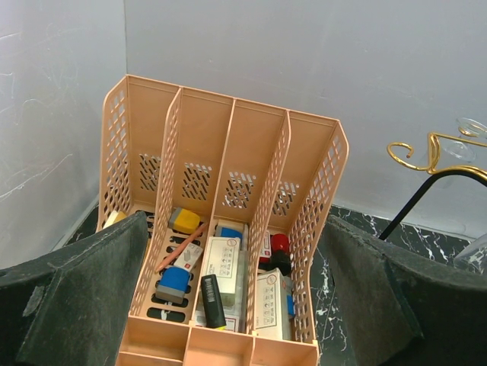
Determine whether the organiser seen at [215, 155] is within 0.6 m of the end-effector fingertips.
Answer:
yes
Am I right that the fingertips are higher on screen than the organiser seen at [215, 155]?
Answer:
no
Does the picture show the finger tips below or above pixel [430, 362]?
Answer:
above
